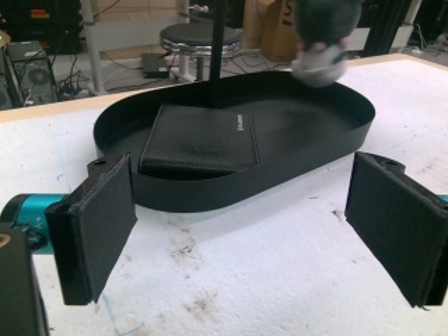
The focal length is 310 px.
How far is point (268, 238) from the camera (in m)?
0.21
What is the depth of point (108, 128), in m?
0.28
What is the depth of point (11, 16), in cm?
203.7
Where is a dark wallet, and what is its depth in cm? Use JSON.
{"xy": [200, 146], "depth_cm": 26.3}
